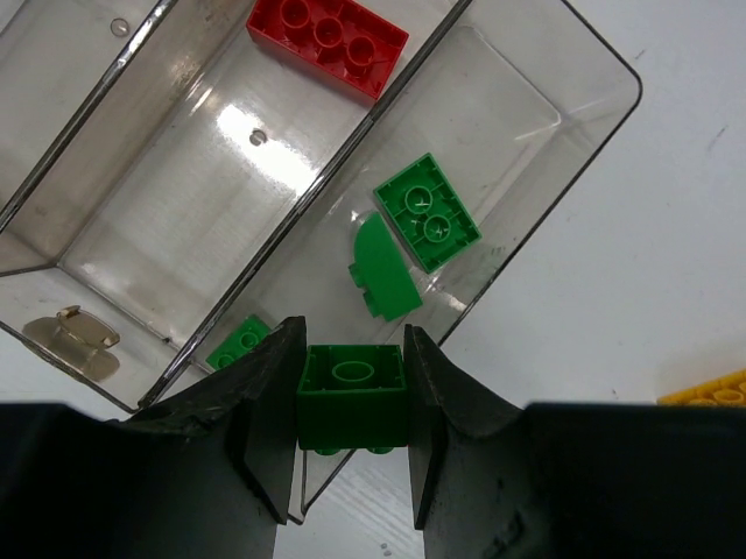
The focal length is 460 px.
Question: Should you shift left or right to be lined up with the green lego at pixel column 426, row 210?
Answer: Right, no doubt.

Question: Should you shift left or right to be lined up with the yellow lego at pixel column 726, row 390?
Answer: Right, no doubt.

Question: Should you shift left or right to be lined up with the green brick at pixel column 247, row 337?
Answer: Left, no doubt.

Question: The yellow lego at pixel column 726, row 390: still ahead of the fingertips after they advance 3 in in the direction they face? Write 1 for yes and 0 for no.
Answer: 0

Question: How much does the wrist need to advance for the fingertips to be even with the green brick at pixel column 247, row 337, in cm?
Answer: 4.2 cm more.

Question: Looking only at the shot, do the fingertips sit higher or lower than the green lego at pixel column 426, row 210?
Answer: In the shot, the fingertips appear lower than the green lego at pixel column 426, row 210.

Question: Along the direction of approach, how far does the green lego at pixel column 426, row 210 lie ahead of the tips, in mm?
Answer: The green lego at pixel column 426, row 210: 78 mm.

